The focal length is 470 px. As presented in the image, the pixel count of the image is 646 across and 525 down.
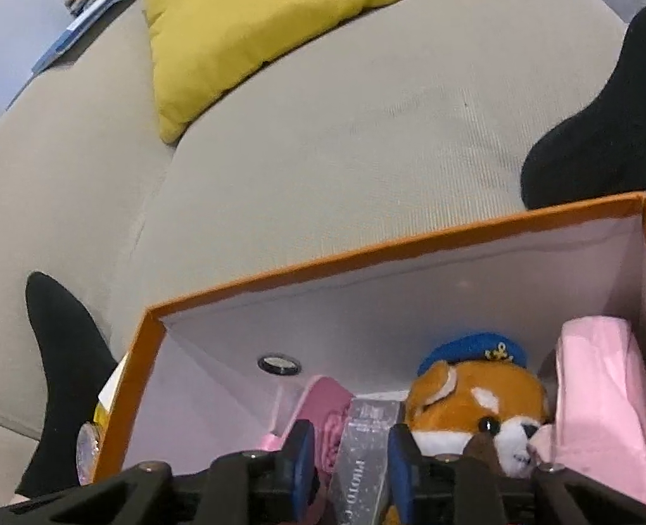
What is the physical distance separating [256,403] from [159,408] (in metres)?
0.06

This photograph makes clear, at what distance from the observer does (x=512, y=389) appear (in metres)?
0.15

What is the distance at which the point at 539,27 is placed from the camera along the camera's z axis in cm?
36.7

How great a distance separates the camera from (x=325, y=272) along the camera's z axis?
0.558 ft

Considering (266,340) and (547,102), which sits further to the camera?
(547,102)

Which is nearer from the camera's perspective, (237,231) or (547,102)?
(547,102)

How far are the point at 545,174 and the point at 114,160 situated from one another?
61.3cm

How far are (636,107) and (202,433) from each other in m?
0.31

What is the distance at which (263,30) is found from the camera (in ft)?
1.93

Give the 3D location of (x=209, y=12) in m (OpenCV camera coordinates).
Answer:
(-0.175, -0.385, 0.637)

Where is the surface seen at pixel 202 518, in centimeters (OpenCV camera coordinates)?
(-2.0, 4.0, 6.5)

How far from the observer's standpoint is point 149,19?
29.69 inches

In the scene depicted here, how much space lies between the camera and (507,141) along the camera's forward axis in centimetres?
30.6

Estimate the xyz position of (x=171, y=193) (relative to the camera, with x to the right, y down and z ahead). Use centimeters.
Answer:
(-19.9, -9.4, 60.1)

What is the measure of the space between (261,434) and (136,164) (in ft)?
1.85

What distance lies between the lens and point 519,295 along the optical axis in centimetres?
15.5

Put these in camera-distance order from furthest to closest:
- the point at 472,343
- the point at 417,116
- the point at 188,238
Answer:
the point at 188,238
the point at 417,116
the point at 472,343

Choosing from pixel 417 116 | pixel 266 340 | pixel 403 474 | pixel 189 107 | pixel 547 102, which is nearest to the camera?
pixel 403 474

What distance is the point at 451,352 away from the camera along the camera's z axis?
0.577 feet

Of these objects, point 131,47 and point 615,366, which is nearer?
point 615,366

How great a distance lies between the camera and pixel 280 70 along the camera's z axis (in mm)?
587

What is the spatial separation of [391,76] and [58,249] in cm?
45.2

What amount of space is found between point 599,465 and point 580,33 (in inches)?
14.91
